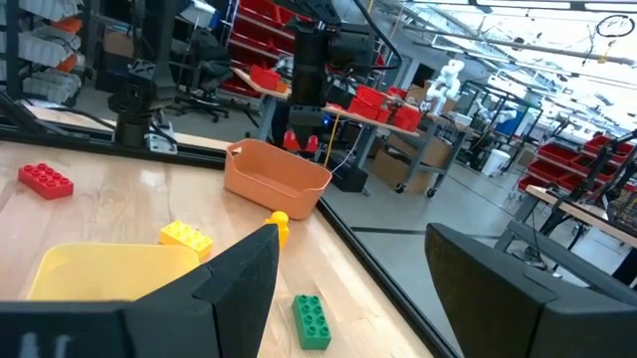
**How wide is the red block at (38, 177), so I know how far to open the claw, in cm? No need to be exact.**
Something like 4 cm.

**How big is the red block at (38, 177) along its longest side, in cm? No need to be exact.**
It measures roughly 7 cm.

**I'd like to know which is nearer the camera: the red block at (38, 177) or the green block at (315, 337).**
The green block.

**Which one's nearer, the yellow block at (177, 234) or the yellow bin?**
The yellow bin, it seems.

